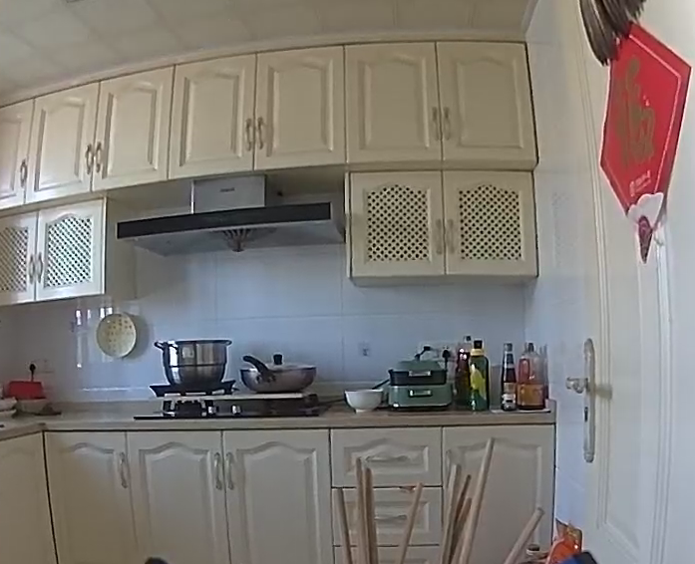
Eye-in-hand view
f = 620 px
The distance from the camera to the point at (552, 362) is 214 cm.
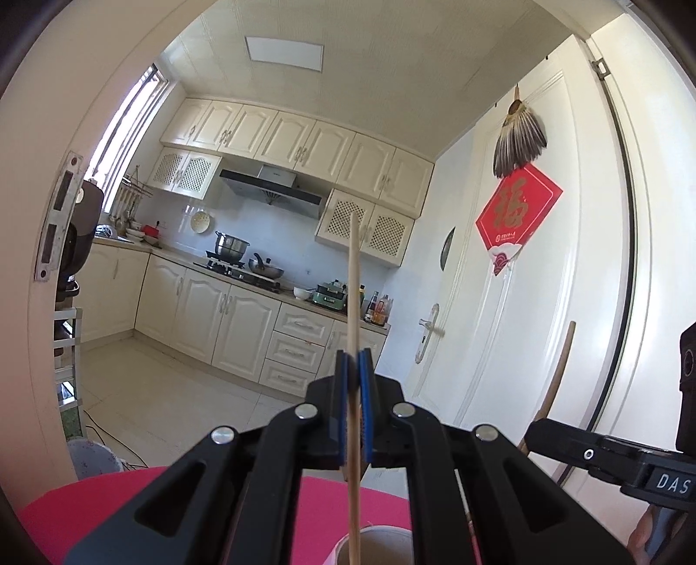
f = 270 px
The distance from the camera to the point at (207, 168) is 198 cm.
